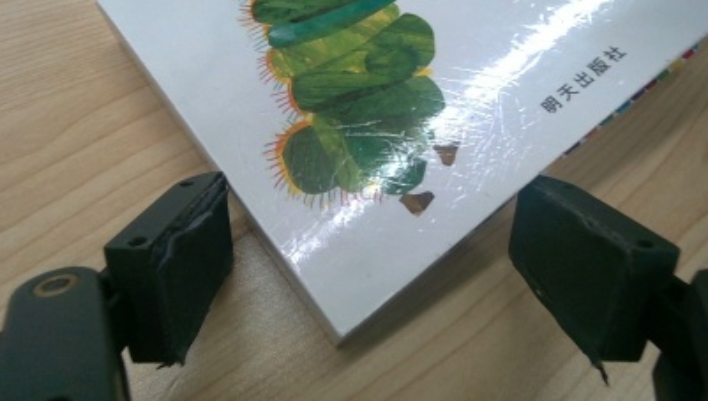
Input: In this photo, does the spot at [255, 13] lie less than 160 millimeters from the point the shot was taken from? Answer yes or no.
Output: yes
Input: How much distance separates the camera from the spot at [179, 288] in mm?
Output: Approximately 69 millimeters.
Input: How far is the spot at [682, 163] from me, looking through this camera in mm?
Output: I'd estimate 133 millimeters.
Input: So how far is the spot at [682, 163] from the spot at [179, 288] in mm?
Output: Straight line: 161 millimeters.
